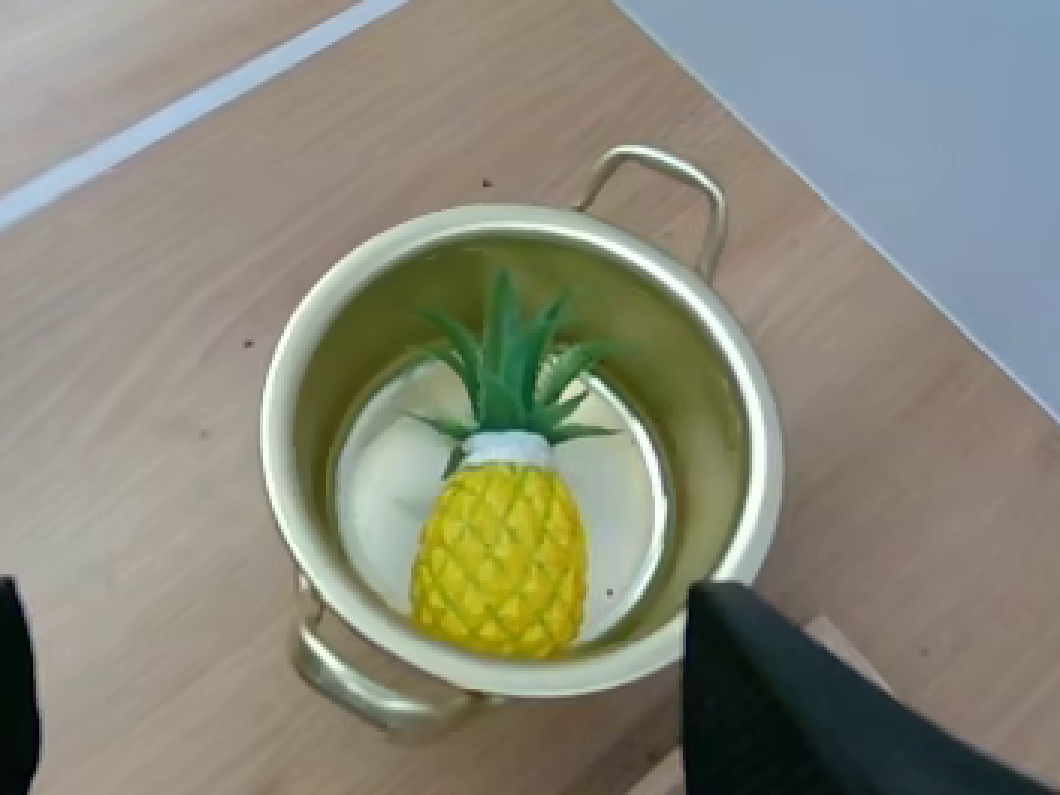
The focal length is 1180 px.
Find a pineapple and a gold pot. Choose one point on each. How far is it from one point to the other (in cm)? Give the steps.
Pineapple: at (499, 572), depth ~ 35.7 cm
Gold pot: at (687, 394), depth ~ 40.8 cm
Gap across the image ~ 8.2 cm
Depth gap = 40.8 - 35.7 = 5.1 cm
Total distance = sqrt(gap across the image**2 + depth gap**2) = sqrt(8.2**2 + 5.1**2) = 9.7 cm
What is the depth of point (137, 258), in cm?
46.0
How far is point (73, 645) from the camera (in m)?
0.388
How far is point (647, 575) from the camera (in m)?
0.410
